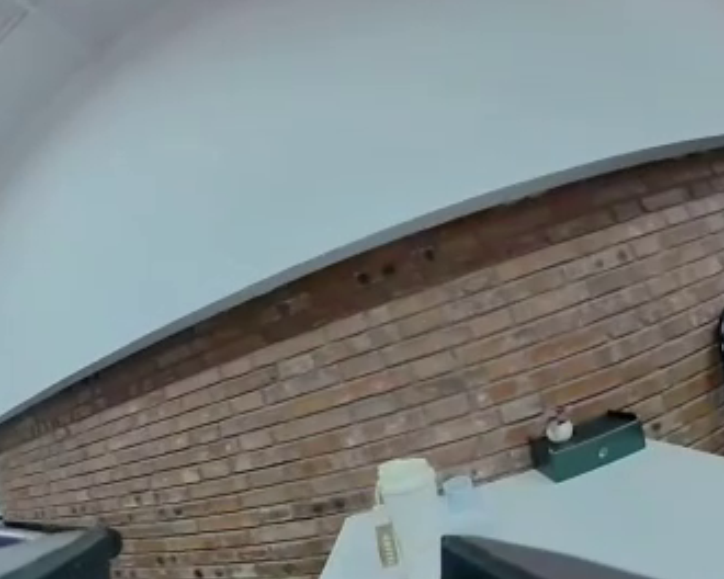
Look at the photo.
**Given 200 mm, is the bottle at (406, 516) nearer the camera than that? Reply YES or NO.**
NO

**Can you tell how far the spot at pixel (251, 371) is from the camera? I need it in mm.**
905 mm

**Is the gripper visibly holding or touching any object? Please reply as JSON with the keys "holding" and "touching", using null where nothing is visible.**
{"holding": null, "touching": null}

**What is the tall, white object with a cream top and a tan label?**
It appears to be a lidded drinks container, such as a tumbler or bottle.

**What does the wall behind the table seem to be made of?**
Reddish-brown bricks

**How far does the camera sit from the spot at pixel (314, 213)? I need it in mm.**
856 mm

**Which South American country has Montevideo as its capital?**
Montevideo is the capital of Uruguay.

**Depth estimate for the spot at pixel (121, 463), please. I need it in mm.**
864 mm

